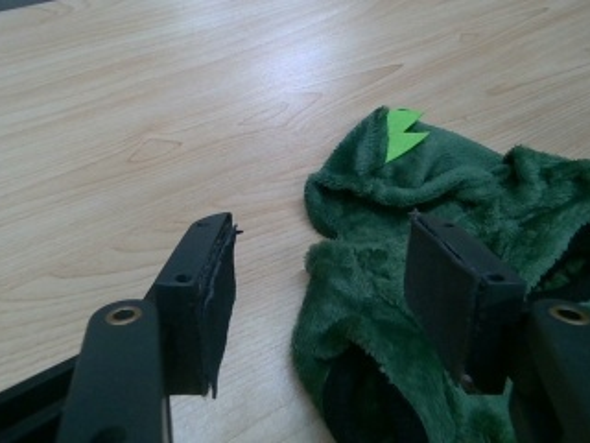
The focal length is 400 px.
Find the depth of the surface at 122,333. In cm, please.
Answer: 6.2 centimetres.
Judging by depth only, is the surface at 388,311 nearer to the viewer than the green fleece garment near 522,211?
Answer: Yes.
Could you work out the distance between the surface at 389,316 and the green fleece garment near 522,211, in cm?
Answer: 8.6 centimetres.
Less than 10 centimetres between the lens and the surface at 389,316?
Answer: No.
